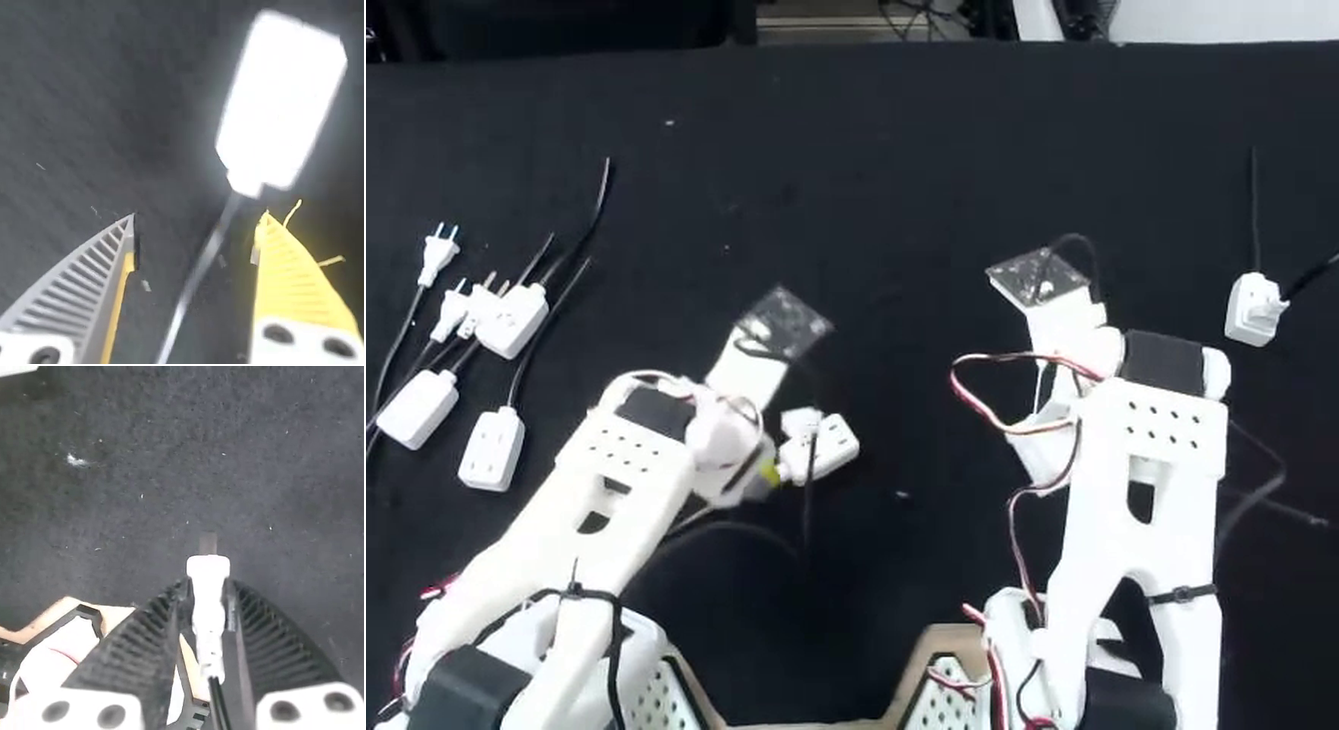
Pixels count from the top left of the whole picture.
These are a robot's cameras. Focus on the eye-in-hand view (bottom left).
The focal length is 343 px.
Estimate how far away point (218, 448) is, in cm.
16.7
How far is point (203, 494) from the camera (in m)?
0.177
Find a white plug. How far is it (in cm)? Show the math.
Position in the image: (207, 573)
Edges: (208, 555), (208, 677)
Size in the image = 677 - 555 = 122 px
Real size ≈ 4.3 cm
Depth = focal length * real size / size in the image = 343 * 4.3 / 122 = 12.1 cm
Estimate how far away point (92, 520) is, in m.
0.185
